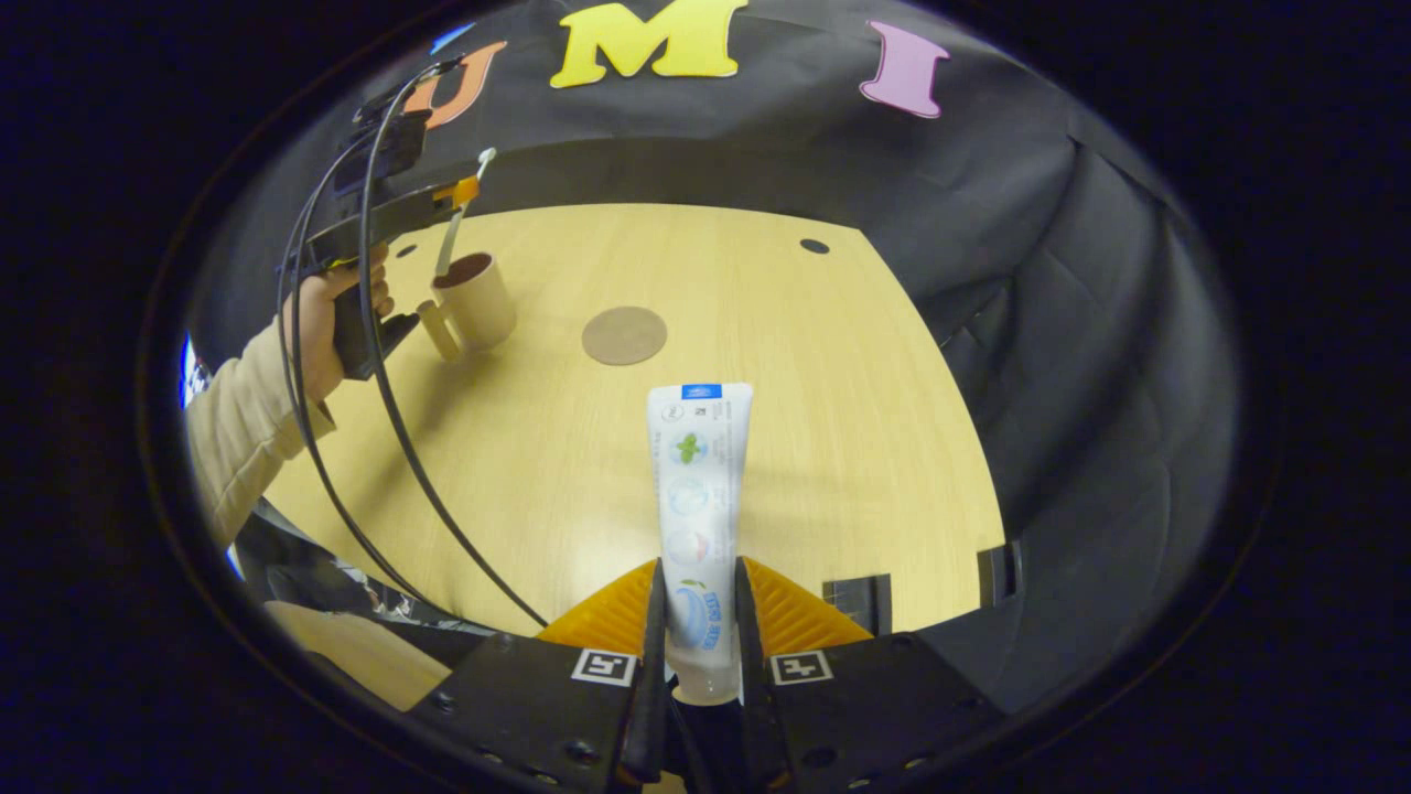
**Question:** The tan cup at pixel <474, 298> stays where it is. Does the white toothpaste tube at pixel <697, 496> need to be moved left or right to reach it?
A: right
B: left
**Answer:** B

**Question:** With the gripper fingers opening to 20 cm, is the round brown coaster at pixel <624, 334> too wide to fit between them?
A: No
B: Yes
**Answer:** A

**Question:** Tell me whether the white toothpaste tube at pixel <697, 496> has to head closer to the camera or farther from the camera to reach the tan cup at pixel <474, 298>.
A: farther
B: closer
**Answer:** A

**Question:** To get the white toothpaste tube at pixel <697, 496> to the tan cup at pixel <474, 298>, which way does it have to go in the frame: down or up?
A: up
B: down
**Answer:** A

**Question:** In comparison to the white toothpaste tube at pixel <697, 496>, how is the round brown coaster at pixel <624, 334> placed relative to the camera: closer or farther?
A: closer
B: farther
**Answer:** B

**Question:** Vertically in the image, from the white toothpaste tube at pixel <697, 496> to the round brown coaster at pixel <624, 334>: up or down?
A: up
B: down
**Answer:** A

